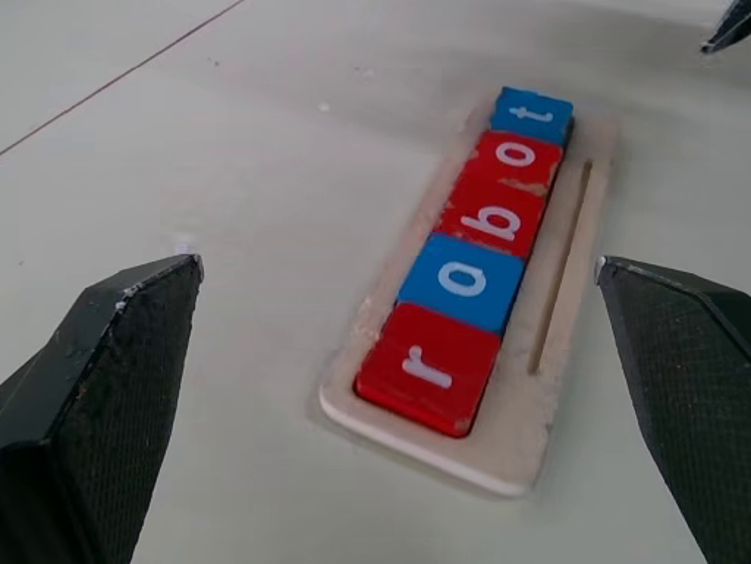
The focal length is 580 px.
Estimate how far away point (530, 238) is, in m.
0.188
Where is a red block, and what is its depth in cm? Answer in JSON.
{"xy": [427, 367], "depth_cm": 15.5}
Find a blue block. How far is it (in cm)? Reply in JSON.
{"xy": [459, 279], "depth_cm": 17.5}
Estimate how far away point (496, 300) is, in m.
0.170
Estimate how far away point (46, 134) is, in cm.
25.1
